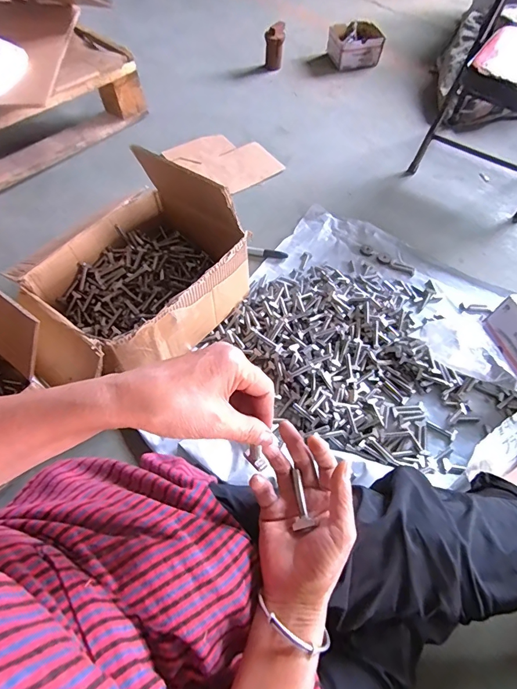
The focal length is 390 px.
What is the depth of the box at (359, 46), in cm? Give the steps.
Edges: (326, 45), (384, 45)
True span ≈ 20.6 cm
Span in the image = 384 - 326 = 58 px
Distance from the camera = focal length · true span / span in the image = 390 · 20.6 / 58 = 138.5 cm
